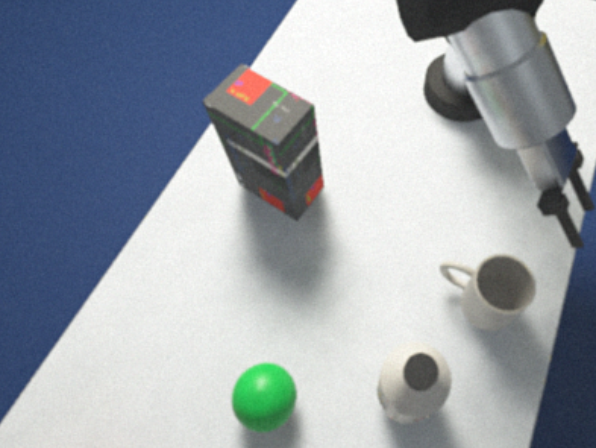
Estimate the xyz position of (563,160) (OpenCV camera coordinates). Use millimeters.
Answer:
(238, -57, 415)

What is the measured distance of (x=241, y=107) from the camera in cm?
51.4

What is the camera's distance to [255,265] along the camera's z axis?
632 millimetres

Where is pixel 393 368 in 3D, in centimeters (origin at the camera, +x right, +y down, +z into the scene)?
(8.8, 13.0, 45.0)

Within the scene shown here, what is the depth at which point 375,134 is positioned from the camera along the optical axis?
27.32 inches

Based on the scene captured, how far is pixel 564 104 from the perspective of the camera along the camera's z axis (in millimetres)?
374

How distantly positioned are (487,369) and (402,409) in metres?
0.157

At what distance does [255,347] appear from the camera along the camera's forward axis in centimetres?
59.0

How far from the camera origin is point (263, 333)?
596 mm

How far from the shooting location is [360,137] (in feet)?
2.279

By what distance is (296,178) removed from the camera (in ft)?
1.876

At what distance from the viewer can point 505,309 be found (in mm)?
568

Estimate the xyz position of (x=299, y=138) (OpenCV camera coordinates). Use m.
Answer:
(0.003, -0.090, 0.522)

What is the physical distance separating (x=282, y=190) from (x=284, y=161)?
70 millimetres
